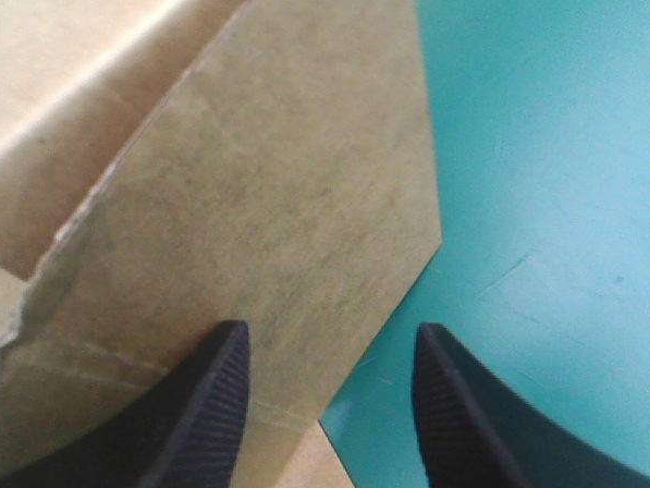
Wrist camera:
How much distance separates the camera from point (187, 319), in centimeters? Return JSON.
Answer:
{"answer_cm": 11.1}
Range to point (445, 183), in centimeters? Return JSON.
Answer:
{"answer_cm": 25.6}
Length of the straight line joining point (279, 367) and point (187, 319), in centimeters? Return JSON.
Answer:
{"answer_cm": 6.3}
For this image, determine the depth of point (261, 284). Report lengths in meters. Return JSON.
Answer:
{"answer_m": 0.129}
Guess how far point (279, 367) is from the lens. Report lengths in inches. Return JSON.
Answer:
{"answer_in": 6.6}
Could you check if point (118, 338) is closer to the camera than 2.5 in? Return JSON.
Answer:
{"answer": false}
